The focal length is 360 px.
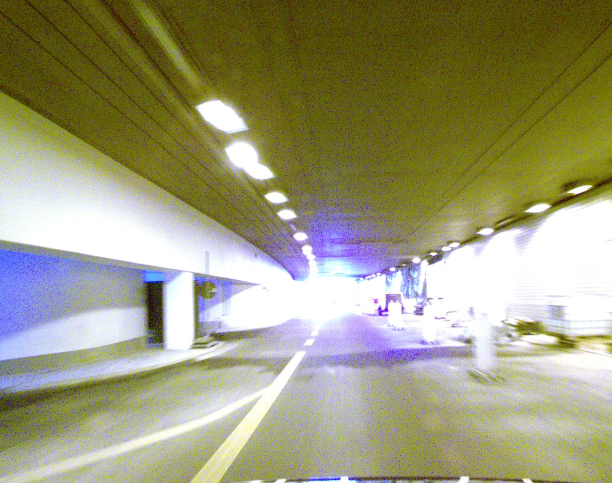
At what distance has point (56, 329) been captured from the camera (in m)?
8.39

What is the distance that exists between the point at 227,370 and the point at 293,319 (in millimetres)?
17423

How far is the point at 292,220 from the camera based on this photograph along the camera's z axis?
475 inches

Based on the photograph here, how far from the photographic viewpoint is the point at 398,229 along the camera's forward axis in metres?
15.2

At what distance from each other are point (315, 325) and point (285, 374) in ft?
40.9

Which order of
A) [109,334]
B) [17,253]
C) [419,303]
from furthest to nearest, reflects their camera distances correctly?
[419,303] > [109,334] > [17,253]

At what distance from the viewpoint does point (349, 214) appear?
1212 cm

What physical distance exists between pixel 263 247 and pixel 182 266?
9213 mm

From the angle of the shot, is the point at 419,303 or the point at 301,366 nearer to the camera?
the point at 301,366

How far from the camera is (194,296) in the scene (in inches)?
455

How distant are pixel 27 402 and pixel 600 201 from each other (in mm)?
14004

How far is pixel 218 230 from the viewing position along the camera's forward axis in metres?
13.9

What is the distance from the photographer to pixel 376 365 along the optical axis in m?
8.07

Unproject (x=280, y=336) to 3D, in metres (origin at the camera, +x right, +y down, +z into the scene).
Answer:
(-1.08, 4.15, 15.36)

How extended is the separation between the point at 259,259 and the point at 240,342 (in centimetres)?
777

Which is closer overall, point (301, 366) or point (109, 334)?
point (301, 366)

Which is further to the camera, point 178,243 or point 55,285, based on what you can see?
point 178,243

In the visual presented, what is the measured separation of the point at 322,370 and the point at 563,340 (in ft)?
21.1

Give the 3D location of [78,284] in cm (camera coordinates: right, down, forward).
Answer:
(-531, 107, 899)

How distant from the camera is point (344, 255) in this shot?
2467 cm

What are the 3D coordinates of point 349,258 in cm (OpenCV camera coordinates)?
(342, 133, 2680)

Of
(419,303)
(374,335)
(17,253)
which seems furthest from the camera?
(419,303)

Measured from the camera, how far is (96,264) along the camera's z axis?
7149 millimetres
